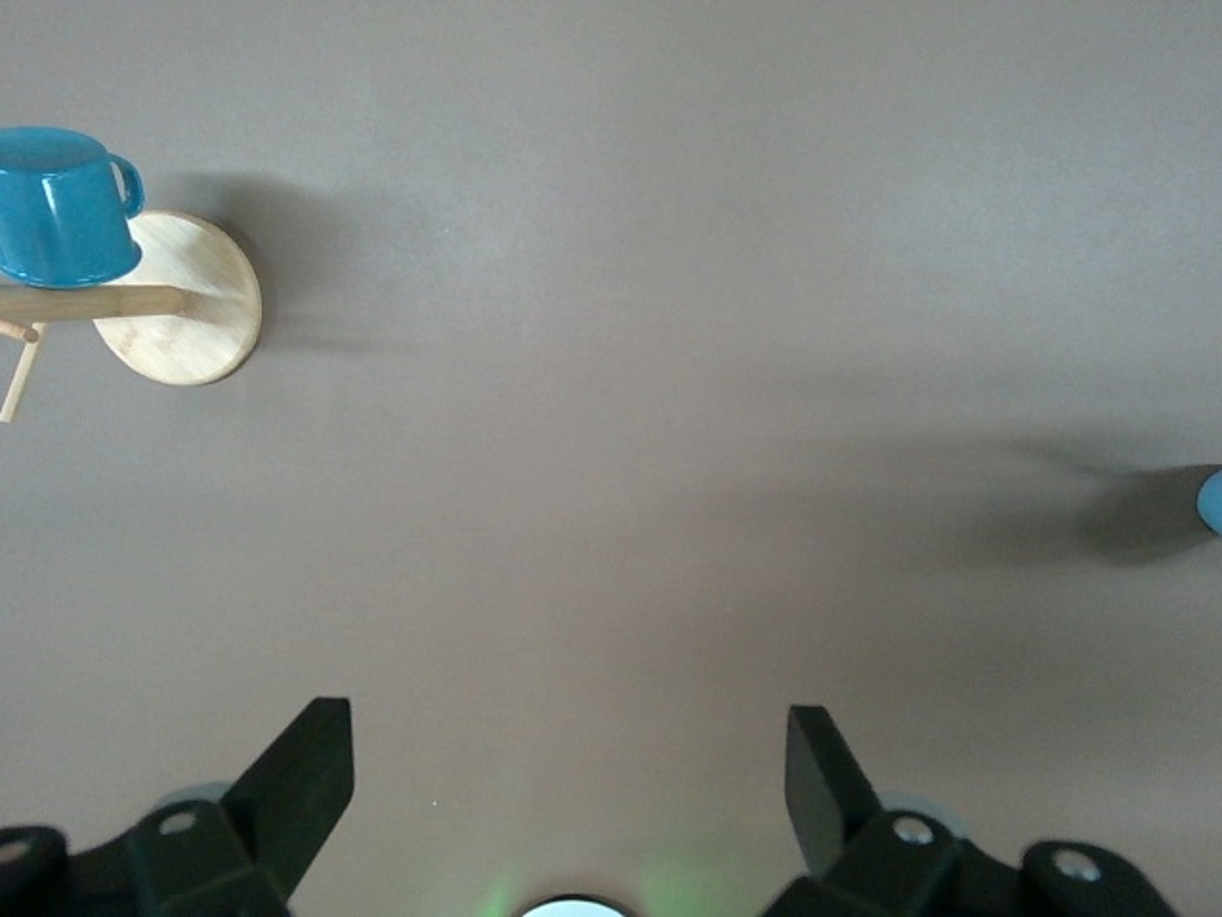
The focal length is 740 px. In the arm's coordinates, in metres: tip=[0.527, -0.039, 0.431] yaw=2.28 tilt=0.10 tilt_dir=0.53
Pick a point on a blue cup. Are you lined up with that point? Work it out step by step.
Blue cup: at (69, 195)
Going straight down, the gripper lands at: (613, 441)
Error right in the image ≈ -0.297 m
Error up in the image ≈ 0.170 m
Image right, in the arm's axes = (cos(yaw), sin(yaw)) = (cos(2.28), sin(2.28)) = (-0.651, 0.759)
Image up, in the arm's axes = (-sin(yaw), cos(yaw)) = (-0.759, -0.651)
Move = error right · image right + error up · image up = -0.297 · (-0.651, 0.759) + 0.170 · (-0.759, -0.651) = (0.064, -0.336) m
Target = tip + move = (0.527, -0.039) + (0.064, -0.336) = (0.591, -0.375) m
Length of the move = √(0.064² + (-0.336)²) = 0.342 m
Lined up (within 0.02 m)? 0.342 ≥ 0.02, so no
